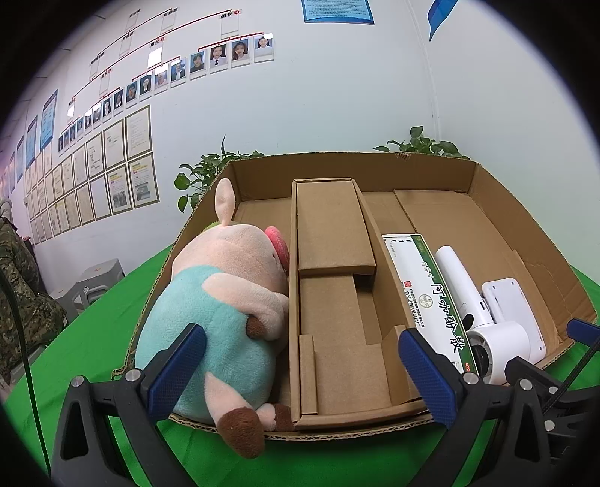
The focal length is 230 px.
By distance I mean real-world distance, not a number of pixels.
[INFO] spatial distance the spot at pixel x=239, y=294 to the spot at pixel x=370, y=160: 29.8 centimetres.
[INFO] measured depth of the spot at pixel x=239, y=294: 12.6 centimetres.
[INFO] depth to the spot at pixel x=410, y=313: 13.6 centimetres.
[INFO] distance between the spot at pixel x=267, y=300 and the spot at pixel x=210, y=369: 5.3 centimetres.
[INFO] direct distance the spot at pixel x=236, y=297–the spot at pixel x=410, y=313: 10.8 centimetres.
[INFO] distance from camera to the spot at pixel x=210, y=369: 9.8 centimetres.
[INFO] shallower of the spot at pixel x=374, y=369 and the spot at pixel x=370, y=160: The spot at pixel x=374, y=369.
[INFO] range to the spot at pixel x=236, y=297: 12.4 centimetres.
